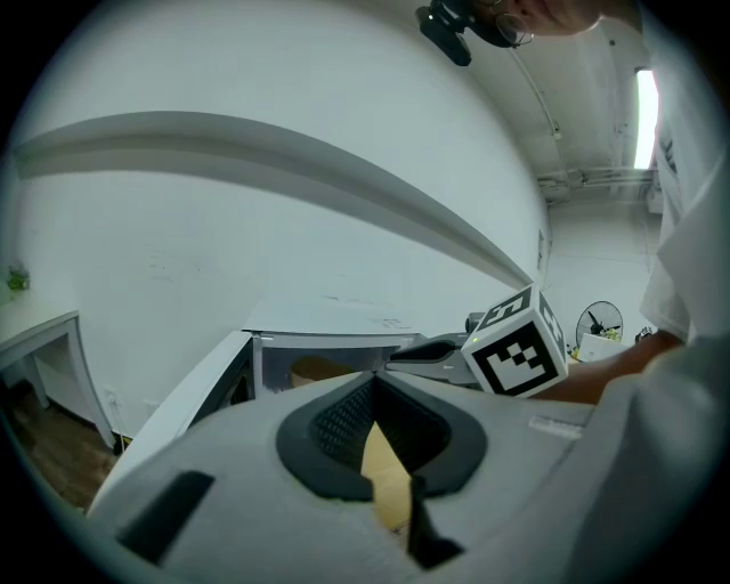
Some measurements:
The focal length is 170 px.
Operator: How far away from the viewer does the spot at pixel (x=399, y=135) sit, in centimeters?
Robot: 56.6cm.
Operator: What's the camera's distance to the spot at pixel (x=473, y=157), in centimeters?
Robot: 82.7cm.
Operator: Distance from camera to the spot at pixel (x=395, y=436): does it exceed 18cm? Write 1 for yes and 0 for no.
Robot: 0
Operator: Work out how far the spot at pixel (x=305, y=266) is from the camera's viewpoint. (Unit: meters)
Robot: 0.624m.
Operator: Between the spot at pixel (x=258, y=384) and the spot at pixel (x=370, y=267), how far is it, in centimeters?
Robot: 60.4cm.
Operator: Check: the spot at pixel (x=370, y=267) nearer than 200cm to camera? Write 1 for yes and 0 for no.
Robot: 1
